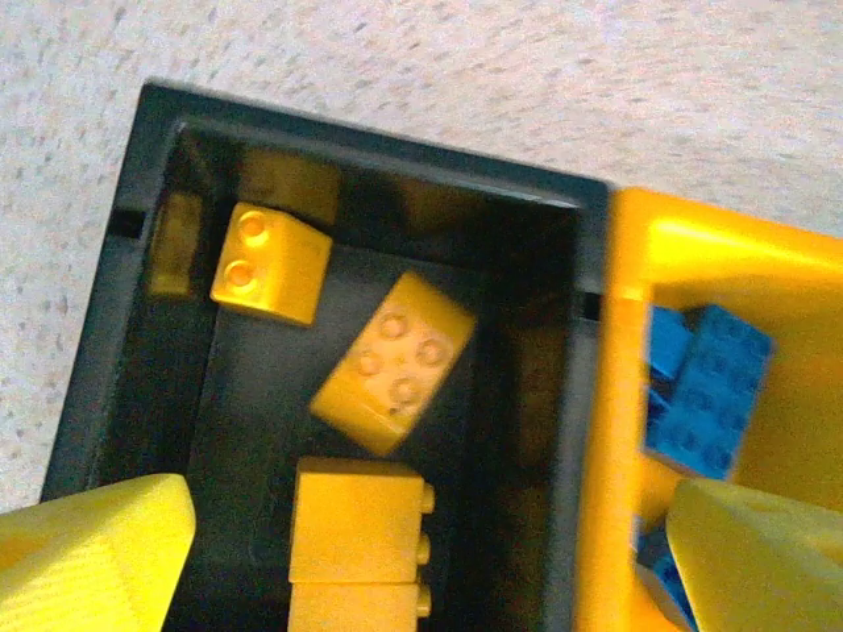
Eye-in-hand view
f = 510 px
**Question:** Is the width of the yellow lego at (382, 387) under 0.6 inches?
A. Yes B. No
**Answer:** B

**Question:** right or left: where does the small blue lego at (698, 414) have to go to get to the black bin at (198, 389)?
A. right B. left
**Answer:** B

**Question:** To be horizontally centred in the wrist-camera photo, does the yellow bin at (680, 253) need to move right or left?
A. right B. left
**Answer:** B

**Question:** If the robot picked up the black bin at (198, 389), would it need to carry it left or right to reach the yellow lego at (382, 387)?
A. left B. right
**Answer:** B

